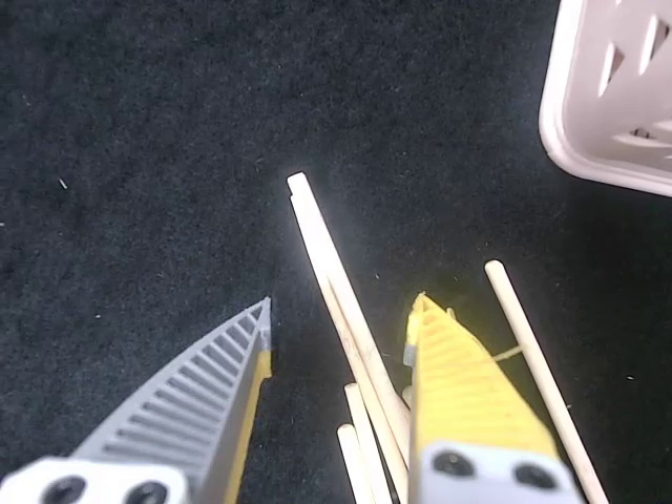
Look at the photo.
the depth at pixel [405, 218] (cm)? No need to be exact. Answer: 16
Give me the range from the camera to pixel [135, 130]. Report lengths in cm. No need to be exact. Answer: 16
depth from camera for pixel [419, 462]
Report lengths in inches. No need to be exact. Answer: 3
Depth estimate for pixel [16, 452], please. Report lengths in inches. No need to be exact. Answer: 6
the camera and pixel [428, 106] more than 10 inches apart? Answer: nope
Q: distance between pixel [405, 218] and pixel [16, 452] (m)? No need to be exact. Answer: 0.15
